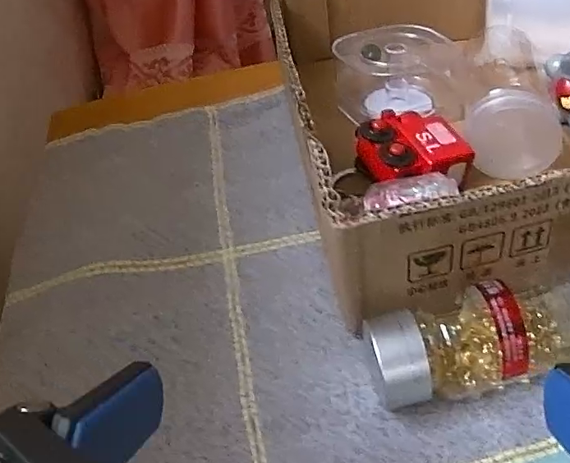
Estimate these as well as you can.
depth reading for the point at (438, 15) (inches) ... 17.1
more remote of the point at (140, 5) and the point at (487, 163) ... point at (140, 5)
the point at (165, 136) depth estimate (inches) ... 16.5
